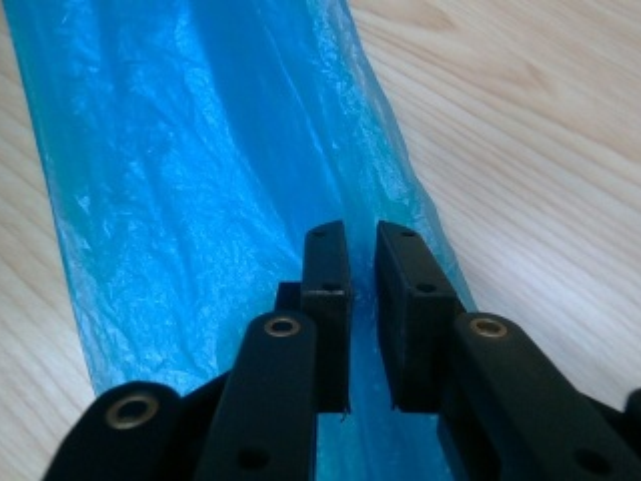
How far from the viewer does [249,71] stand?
12.8 centimetres

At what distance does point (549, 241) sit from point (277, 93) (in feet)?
0.296

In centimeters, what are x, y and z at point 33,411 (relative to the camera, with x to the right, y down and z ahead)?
(-7.8, 4.6, 11.6)

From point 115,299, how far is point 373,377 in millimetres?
64

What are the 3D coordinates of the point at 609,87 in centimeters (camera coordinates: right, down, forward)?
(9.3, -4.9, 14.0)

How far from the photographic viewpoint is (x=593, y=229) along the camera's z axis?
0.128 metres

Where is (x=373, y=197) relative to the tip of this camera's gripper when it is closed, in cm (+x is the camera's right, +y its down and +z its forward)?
(0.6, -1.8, 0.2)

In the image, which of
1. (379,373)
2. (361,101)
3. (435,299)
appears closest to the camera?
(435,299)

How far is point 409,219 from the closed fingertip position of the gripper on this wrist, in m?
0.020

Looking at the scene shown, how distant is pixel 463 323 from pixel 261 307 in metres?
0.049

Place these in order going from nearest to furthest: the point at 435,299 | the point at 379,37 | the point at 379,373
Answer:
the point at 435,299 → the point at 379,373 → the point at 379,37

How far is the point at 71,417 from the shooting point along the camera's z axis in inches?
4.54

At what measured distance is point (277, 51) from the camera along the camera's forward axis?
0.130 m

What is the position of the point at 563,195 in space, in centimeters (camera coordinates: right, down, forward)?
(7.3, -1.4, 13.1)

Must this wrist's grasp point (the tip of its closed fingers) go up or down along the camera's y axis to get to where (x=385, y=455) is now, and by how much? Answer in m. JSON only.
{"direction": "down", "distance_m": 0.040}

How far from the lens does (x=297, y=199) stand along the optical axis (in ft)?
0.377

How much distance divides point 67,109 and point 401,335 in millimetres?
113

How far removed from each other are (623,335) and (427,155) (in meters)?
0.074

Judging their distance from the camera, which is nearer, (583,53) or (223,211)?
(223,211)

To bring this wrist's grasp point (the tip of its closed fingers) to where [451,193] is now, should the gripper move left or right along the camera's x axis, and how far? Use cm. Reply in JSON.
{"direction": "right", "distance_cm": 3.2}

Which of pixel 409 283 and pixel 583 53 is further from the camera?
pixel 583 53

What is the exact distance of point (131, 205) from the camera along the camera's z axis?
0.112m

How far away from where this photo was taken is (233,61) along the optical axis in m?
0.129

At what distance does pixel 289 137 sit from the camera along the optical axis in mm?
121

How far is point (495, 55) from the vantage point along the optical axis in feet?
0.469

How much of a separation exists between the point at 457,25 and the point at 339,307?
0.386ft

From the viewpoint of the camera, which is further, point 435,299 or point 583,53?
point 583,53
